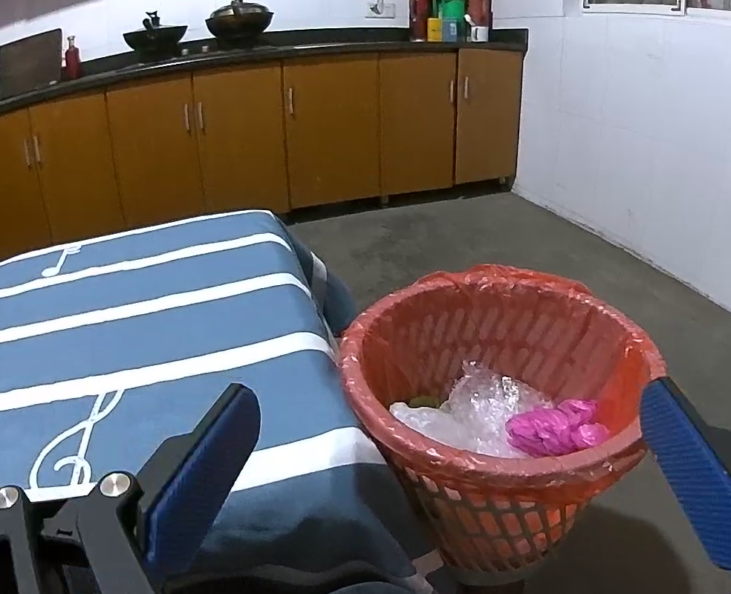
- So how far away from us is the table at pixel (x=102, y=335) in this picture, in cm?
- Close to 43.8 centimeters.
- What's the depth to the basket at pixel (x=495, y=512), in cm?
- It's 31.2 centimeters away.
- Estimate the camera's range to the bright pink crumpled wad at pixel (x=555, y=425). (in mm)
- It's 403 millimeters away.
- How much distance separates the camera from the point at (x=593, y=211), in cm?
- Roughly 177.2 centimeters from the viewpoint.
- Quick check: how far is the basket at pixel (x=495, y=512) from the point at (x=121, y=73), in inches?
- The distance is about 75.4 inches.
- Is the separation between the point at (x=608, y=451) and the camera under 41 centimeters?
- yep
